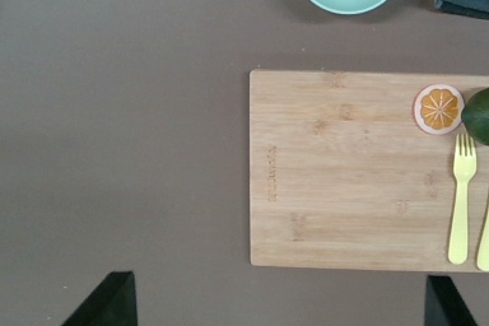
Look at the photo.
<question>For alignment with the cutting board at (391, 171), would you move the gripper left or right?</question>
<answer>right</answer>
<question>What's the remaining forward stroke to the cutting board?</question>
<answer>approximately 40 centimeters</answer>
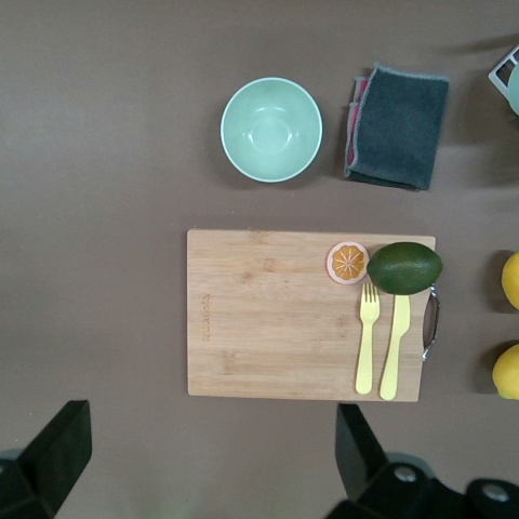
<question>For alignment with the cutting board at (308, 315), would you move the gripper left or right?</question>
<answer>right</answer>
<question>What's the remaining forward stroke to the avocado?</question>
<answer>approximately 34 centimeters</answer>
